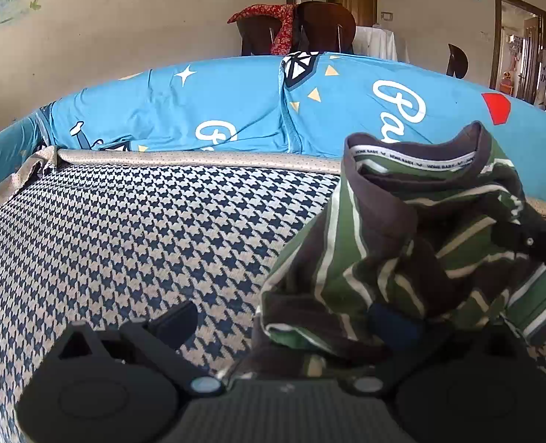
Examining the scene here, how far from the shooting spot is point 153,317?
8.58 inches

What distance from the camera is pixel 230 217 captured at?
31.8 cm

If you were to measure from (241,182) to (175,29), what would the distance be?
1437 millimetres

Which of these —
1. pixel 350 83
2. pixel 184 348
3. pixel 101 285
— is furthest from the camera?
pixel 350 83

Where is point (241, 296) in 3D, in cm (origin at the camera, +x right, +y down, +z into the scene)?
(-2.7, 6.6, 23.3)

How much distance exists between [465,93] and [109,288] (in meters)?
0.543

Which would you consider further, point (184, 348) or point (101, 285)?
point (101, 285)

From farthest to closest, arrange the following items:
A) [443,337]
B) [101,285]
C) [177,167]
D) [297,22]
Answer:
[297,22], [177,167], [101,285], [443,337]

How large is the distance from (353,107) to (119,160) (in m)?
0.437

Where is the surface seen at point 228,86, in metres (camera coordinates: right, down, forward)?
(-0.076, -0.226, 0.417)

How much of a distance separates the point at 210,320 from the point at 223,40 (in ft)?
5.938

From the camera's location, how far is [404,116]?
355mm

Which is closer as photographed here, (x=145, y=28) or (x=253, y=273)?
(x=253, y=273)

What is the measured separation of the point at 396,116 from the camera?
0.359 metres

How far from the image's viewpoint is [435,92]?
12.94 inches

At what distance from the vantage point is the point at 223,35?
1.470m

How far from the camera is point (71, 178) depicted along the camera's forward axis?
0.462m

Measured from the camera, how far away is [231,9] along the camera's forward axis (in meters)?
1.434

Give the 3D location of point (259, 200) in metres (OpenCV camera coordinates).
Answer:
(-0.017, -0.026, 0.342)

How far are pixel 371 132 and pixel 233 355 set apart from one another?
35.0 cm

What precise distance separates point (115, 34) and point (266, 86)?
1191mm

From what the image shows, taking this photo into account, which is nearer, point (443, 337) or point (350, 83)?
point (443, 337)

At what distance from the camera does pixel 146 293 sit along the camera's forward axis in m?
0.240
